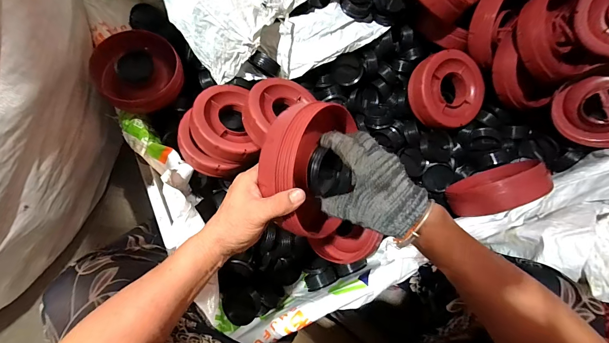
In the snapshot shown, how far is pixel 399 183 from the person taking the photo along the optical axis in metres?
0.304

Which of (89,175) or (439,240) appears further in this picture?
(89,175)

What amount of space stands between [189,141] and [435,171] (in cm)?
54.7

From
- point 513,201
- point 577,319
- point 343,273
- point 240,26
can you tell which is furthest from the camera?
point 343,273

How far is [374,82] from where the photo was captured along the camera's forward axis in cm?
70.6

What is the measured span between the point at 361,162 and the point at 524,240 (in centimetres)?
35.6

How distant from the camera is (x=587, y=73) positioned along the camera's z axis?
57.3 cm

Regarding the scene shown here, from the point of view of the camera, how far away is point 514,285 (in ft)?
0.902

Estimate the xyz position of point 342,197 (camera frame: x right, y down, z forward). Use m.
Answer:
(0.043, 0.029, 0.331)

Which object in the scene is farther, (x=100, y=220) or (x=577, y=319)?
(x=100, y=220)

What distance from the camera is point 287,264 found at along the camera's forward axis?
67.6 cm

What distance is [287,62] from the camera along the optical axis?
2.094 feet

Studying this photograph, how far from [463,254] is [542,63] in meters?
0.486

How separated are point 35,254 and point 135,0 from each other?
1.940ft

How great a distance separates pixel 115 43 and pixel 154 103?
0.154 m

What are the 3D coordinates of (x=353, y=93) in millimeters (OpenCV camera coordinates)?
(120, -189, 717)

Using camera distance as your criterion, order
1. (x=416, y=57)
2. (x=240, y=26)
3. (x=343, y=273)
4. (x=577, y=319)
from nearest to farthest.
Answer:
(x=577, y=319) < (x=240, y=26) < (x=343, y=273) < (x=416, y=57)

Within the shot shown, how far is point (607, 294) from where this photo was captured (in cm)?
41.9

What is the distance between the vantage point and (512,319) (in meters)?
0.269

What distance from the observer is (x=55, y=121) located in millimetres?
514

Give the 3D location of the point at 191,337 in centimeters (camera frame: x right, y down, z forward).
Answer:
(-14.0, 20.6, 36.8)

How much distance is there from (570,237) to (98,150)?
2.940 ft

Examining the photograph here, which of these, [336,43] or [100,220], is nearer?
[336,43]
